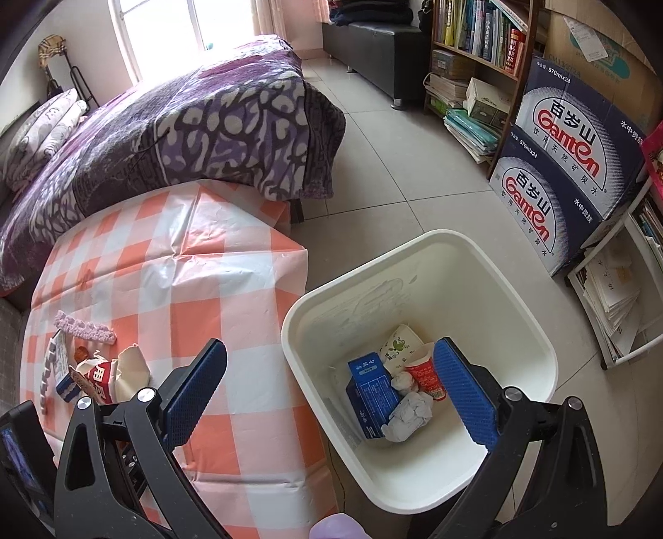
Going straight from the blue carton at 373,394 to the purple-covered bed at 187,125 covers 55.3 centimeters.
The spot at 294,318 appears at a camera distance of 22.1 centimeters.
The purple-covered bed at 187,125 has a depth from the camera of 33.6 centimeters.
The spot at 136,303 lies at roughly 23.0 centimeters from the camera.
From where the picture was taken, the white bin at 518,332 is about 21.5 centimeters away.
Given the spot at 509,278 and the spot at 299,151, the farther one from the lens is the spot at 509,278.
